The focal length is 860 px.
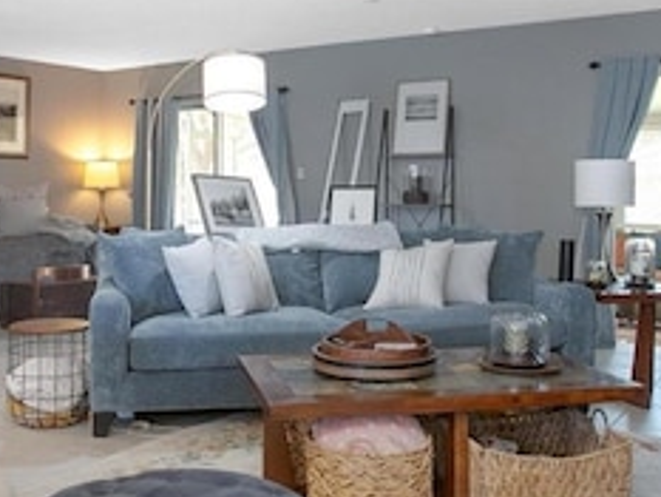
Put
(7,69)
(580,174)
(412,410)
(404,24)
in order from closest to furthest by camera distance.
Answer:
(412,410)
(580,174)
(404,24)
(7,69)

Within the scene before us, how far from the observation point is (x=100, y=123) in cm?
885

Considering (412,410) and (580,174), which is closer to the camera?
(412,410)

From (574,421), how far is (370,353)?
780 mm

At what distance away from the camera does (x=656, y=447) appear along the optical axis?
384 centimetres

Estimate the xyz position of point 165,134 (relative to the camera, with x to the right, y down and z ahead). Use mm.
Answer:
(-1681, -1161, 8585)

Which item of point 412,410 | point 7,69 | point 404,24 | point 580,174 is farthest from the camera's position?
point 7,69

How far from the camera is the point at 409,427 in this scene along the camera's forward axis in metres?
2.87

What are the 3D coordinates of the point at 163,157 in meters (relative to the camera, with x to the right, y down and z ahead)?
(-1.71, -0.93, 8.61)

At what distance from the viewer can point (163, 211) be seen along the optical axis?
857 centimetres

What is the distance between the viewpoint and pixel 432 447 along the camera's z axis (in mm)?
2969

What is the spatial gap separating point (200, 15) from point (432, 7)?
1.65 meters

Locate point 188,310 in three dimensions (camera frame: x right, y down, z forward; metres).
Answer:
(-0.70, 0.30, 4.18)

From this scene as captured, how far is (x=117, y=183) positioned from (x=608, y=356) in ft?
16.8

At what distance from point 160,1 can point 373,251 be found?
7.45ft

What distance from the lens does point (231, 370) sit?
12.9 feet

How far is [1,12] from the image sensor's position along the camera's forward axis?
5.87 meters

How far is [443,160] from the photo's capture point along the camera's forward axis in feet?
23.1

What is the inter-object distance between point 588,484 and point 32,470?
203cm

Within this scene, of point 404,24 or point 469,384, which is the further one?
point 404,24

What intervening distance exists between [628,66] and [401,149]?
1889 mm

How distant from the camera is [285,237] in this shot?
4.75m

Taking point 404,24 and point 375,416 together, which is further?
point 404,24
